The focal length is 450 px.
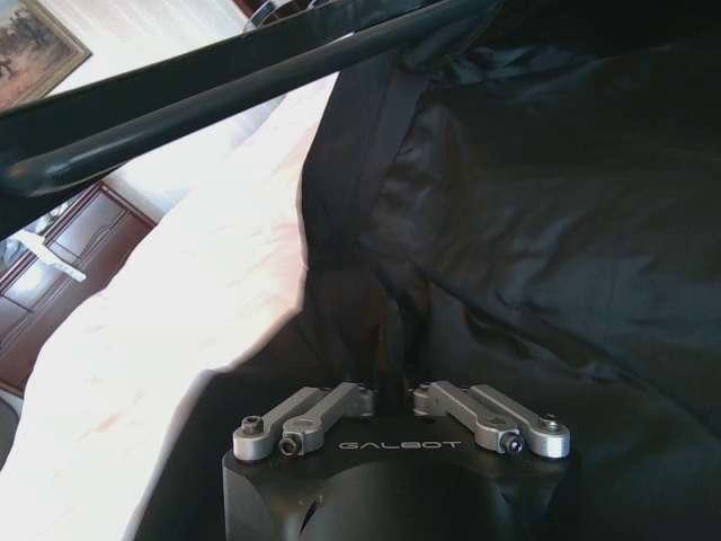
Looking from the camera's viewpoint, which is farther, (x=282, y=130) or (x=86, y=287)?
(x=86, y=287)

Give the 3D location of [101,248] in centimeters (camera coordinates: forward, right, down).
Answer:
(247.4, -145.8, -15.2)

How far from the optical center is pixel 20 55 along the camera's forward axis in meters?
2.582

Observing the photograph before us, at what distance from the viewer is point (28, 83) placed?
8.568 ft

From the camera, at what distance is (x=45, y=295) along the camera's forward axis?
236.7cm

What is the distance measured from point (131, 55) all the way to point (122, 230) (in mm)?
1236

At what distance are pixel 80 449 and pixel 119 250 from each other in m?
2.389

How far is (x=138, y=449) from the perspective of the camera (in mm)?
332

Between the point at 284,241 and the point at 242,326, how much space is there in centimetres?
10.9

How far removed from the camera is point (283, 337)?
0.311 meters

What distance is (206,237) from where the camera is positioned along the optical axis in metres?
0.712

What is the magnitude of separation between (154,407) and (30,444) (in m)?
0.385

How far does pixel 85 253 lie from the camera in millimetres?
2436

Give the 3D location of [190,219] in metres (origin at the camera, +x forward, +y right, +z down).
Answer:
(0.979, -0.378, -0.125)

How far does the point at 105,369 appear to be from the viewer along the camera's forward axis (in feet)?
1.985

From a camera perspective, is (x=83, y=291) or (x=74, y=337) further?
(x=83, y=291)

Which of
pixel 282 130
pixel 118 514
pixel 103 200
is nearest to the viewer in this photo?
pixel 118 514
